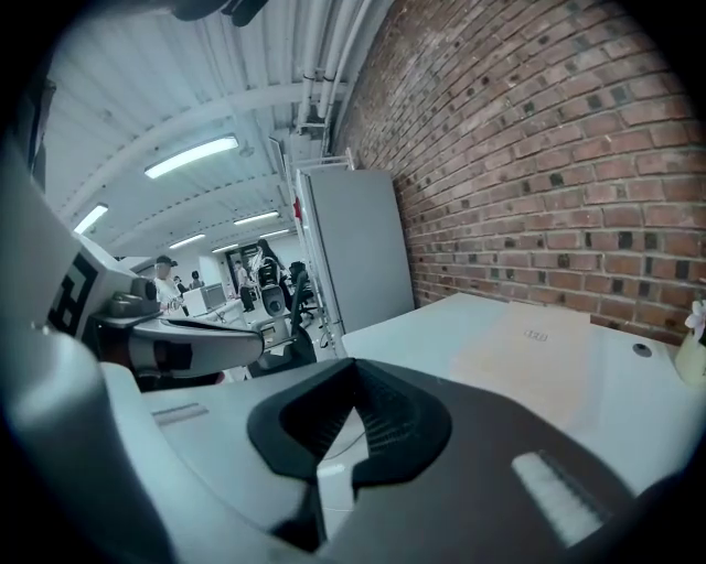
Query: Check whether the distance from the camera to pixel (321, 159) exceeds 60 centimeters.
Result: Yep.
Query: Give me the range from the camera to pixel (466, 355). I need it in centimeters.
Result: That's 28.0 centimeters.
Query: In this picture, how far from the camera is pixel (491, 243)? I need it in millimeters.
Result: Around 520 millimeters.
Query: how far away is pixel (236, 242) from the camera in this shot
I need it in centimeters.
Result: That's 333.7 centimeters.
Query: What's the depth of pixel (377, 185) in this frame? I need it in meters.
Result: Close to 0.884 meters.
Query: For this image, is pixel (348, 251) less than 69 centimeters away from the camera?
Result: Nope.
